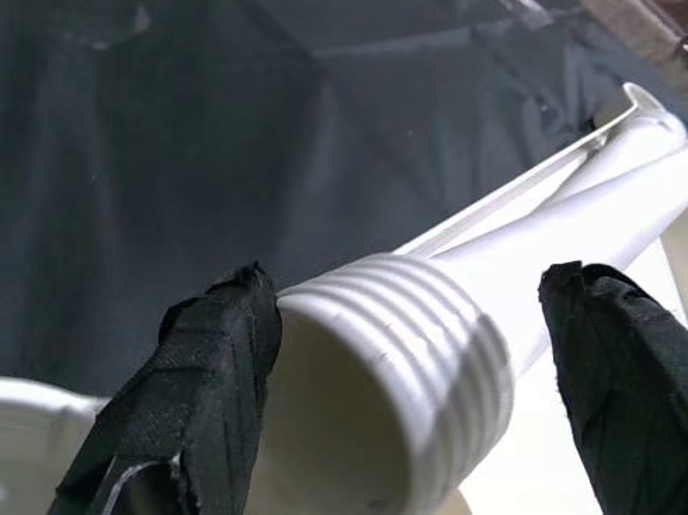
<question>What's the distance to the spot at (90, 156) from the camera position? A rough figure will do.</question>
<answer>19 cm</answer>
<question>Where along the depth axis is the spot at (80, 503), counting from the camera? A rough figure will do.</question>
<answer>6 cm</answer>
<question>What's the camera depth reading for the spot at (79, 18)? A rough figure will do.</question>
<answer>22 cm</answer>
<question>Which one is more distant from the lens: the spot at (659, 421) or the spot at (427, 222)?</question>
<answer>The spot at (427, 222)</answer>
